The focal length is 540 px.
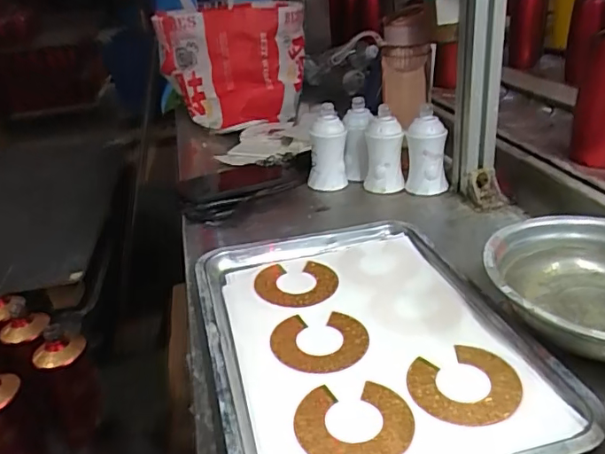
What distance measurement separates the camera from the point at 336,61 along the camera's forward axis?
4.306ft

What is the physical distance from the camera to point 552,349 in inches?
16.79

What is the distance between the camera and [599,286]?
1.646 feet

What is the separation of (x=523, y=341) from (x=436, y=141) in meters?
0.360

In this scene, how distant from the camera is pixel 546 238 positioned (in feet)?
1.785

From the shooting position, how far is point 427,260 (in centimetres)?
57.8

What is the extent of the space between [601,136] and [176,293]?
3.522 feet

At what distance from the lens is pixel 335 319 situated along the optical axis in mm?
499

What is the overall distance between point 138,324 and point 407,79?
1.113m

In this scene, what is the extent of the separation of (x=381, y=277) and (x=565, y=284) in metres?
0.178

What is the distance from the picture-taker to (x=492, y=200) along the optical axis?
0.710 m

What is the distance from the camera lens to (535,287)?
50.3 cm

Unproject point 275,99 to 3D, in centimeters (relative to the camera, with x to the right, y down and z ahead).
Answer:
(-5.4, -25.9, 109.3)

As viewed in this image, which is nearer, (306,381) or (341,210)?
(306,381)

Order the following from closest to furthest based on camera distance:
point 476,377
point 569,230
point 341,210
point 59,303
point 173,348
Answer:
point 476,377, point 569,230, point 341,210, point 173,348, point 59,303

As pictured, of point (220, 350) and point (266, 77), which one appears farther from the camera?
point (266, 77)

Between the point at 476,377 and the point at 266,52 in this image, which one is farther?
the point at 266,52

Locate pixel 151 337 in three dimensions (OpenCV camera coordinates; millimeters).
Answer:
(-441, 321, 1579)

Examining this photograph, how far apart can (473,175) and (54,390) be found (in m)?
0.708

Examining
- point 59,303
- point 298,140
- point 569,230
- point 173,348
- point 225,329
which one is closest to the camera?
point 225,329

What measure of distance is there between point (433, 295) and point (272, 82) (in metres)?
0.704

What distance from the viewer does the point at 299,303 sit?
531 mm

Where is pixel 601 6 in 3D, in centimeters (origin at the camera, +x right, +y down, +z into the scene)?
(64.0, -47.0, 112.6)
